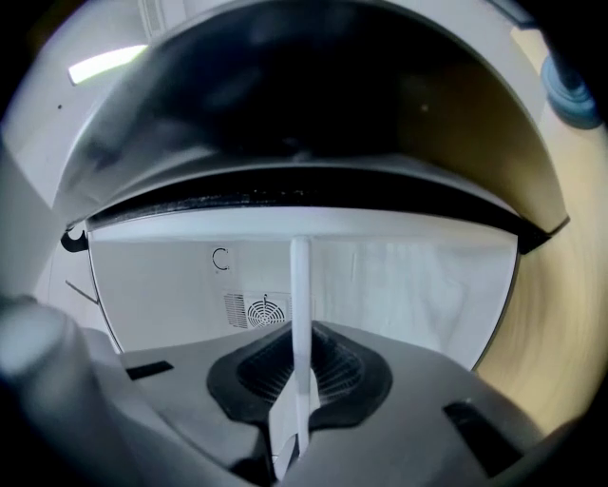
Where along the depth axis is the vent @ (259, 309), counting from the camera?
A. 27.9 cm
B. 13.8 cm
-> A. 27.9 cm
Given 60 cm, is the spot at (317, 298) nearer the camera than that?
A. Yes
B. No
-> A. Yes
Looking at this photo, what's the depth of the spot at (265, 286)?
A. 27.3 cm
B. 58.3 cm
C. 12.8 cm
D. 124.7 cm
-> A. 27.3 cm
Depth check: which is nearer the camera, the spot at (384, 311) or the spot at (247, 328)?
A. the spot at (384, 311)
B. the spot at (247, 328)
-> A. the spot at (384, 311)
From where this photo was taken, how far away is the spot at (367, 278)?
A. 37.0 cm
B. 25.8 cm
-> B. 25.8 cm
